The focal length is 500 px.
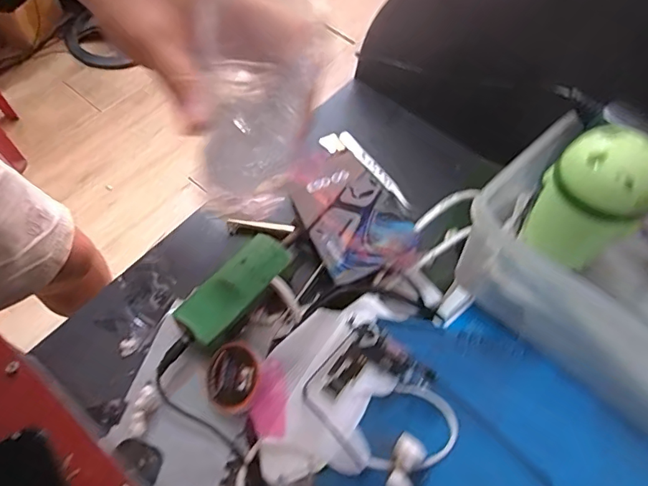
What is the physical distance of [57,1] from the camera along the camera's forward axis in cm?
162.4

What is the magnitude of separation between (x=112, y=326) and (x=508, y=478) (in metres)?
0.298

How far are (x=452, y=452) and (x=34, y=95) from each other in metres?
1.665

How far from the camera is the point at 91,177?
55.15 inches

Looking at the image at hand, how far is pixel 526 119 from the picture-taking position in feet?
1.520

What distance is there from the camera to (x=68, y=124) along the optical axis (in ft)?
4.908

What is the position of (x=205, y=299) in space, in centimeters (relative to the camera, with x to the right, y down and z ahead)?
(-9.1, 4.3, 37.5)

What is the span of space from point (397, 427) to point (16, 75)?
1709mm

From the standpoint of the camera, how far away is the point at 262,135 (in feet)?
0.837

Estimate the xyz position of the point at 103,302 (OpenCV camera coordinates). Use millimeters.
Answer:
(-181, 49, 394)

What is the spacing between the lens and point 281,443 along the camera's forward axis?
0.331m

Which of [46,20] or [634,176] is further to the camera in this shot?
[46,20]

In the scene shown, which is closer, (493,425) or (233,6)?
(233,6)

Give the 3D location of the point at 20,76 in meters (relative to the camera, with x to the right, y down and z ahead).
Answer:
(-0.966, -0.528, 1.520)

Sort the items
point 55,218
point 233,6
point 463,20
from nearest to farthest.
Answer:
point 233,6, point 463,20, point 55,218

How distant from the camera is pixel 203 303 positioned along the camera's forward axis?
1.223ft

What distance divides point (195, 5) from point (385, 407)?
0.272 meters

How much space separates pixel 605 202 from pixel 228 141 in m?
0.208

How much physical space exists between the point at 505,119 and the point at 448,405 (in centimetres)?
28.7

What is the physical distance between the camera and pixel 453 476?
0.987ft

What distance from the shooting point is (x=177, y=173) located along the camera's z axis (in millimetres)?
1413

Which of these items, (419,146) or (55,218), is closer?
(419,146)

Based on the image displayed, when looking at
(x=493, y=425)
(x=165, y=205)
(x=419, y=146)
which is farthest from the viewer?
(x=165, y=205)
